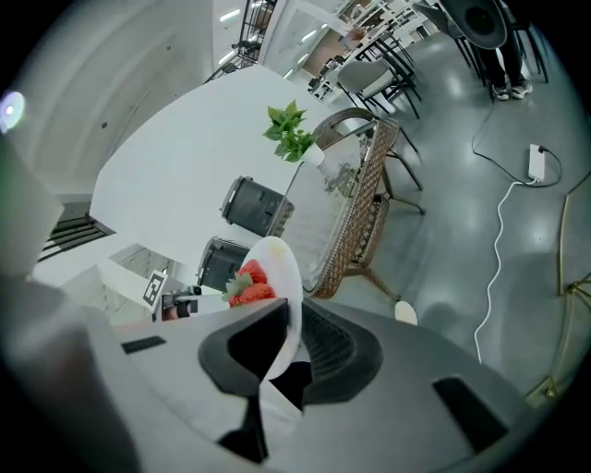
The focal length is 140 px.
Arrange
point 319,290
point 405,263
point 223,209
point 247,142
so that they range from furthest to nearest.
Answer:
point 247,142 > point 223,209 > point 405,263 > point 319,290

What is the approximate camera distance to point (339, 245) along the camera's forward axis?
13.40 inches

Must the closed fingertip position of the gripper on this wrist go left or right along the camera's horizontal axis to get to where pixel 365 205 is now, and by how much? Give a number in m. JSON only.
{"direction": "right", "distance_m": 0.197}

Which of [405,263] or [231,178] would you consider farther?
[231,178]

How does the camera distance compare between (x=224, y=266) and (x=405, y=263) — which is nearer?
(x=405, y=263)

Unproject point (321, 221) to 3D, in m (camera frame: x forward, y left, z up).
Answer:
(0.461, -0.088, 0.041)

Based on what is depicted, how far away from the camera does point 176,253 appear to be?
1.81 metres

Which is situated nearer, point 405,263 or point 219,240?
point 405,263

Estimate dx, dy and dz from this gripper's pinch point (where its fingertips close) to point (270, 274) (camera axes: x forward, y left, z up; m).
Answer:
(0.032, 0.019, 0.010)

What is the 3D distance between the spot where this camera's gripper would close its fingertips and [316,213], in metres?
0.43

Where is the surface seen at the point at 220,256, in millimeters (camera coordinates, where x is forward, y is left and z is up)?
(1474, 863, -263)

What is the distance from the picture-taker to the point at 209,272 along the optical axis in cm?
142.6

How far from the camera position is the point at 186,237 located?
1796 mm

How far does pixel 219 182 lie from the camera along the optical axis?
67.60 inches

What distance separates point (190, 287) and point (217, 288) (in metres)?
1.60

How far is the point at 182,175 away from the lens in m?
1.54

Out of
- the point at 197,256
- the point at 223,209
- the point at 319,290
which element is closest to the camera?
the point at 319,290

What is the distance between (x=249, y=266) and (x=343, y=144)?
61.2 cm

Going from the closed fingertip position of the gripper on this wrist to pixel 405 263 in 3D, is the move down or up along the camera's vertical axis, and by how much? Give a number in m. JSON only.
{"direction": "down", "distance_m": 0.125}

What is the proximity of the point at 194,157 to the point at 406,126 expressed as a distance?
2.53 m

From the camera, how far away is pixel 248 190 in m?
1.49

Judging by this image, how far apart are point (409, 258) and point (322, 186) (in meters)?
0.67

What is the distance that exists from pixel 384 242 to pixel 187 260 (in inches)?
101.68

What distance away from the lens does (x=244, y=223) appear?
5.091ft

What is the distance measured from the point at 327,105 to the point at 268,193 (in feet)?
8.15

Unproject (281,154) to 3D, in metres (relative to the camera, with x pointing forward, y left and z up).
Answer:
(0.593, 0.066, 0.364)

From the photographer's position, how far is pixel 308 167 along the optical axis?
76.6 cm
